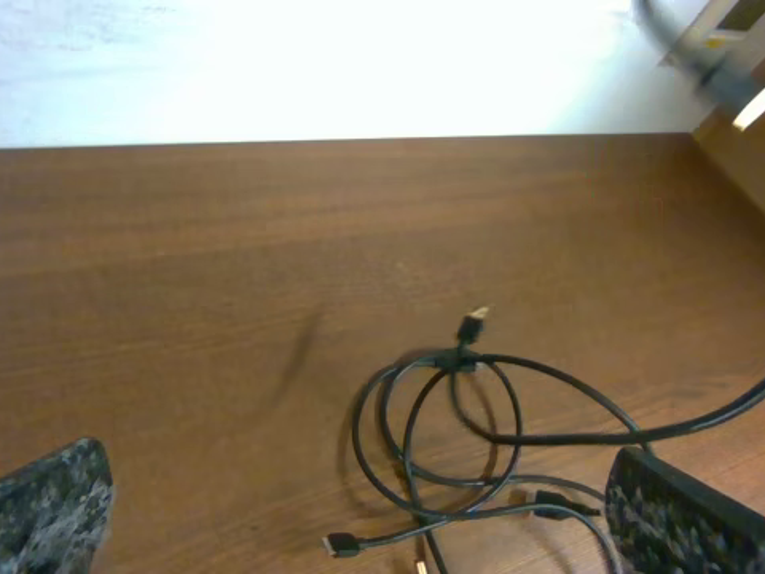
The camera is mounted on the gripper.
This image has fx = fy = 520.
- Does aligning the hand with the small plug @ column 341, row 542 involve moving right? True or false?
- false
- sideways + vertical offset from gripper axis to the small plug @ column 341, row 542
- Move 0.8 inches left and 10.1 inches down.
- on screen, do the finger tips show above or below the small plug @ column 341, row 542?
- In the picture, the finger tips are above the small plug @ column 341, row 542.
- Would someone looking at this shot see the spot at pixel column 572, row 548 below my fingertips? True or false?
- True.
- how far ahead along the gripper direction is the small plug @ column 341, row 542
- That'd be 7.2 inches.
